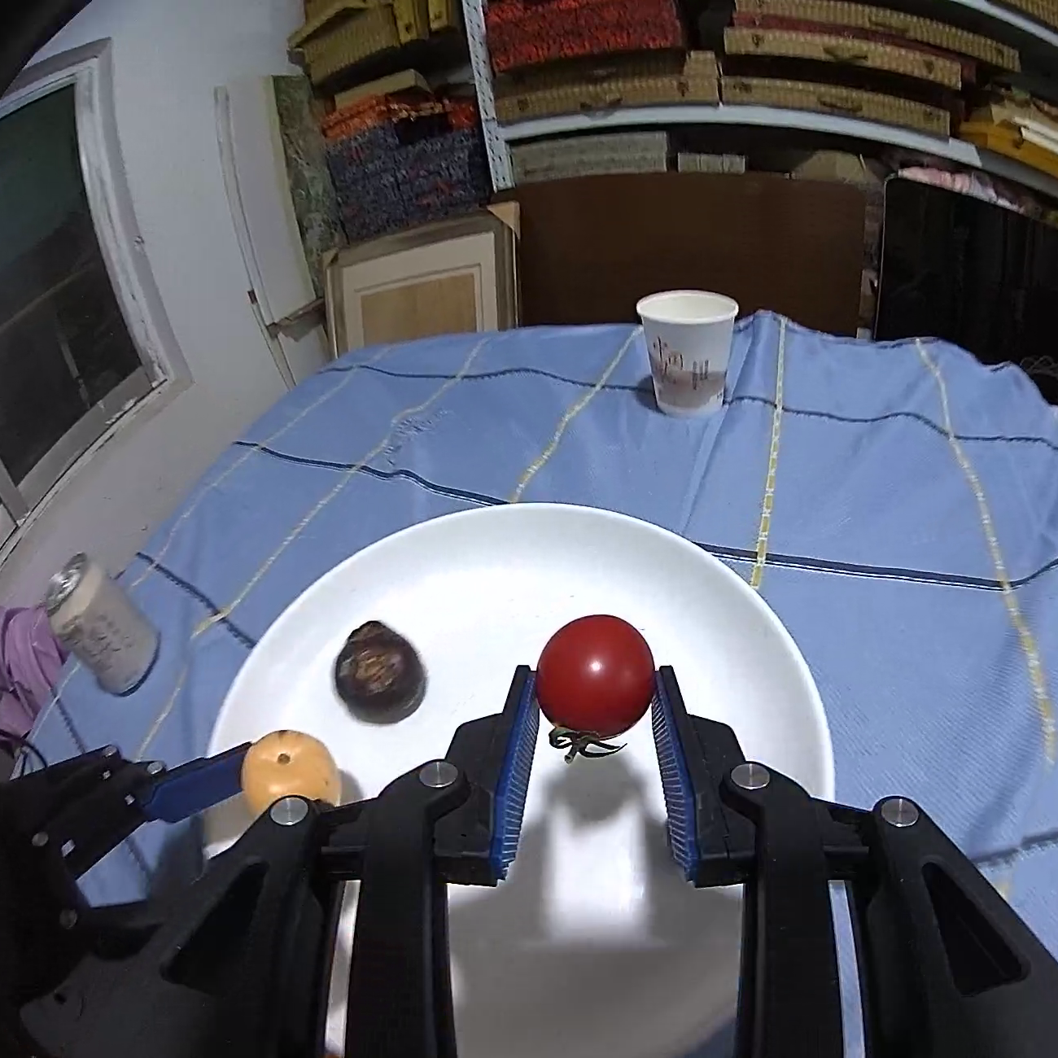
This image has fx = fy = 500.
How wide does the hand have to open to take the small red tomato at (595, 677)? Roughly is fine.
About 3 cm.
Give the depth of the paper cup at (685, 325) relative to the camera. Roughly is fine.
I'd say 31 cm.
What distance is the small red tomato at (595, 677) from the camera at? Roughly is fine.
I'd estimate 11 cm.
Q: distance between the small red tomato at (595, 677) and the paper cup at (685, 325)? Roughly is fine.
Around 27 cm, point to point.
